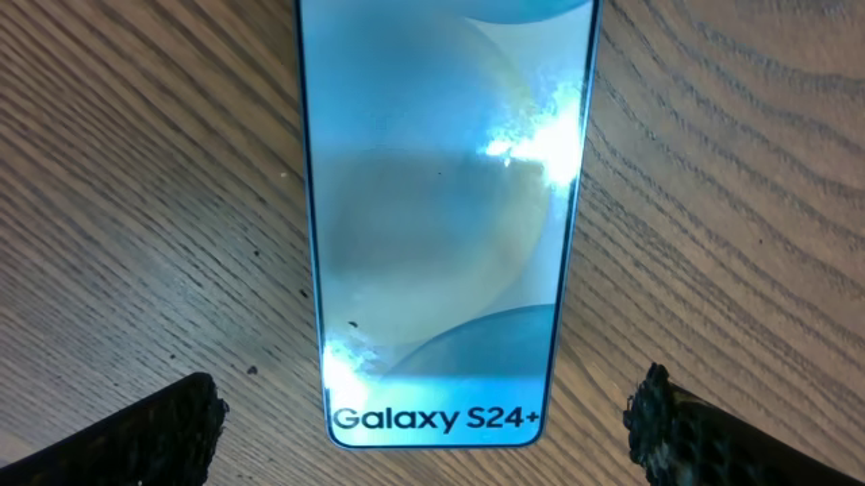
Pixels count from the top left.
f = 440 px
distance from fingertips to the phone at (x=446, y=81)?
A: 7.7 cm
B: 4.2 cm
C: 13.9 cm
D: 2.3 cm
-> A
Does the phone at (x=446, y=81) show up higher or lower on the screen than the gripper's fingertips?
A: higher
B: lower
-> A
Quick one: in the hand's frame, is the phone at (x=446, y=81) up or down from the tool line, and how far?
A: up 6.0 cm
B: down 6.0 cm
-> A
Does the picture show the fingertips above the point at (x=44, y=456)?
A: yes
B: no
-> A
